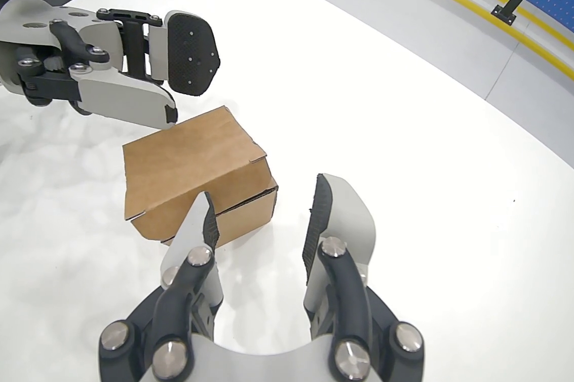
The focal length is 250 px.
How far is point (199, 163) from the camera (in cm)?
15.1
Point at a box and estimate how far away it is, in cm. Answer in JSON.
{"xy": [208, 154], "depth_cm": 15.5}
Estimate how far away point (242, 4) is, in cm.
35.8
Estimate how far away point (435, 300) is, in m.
0.221
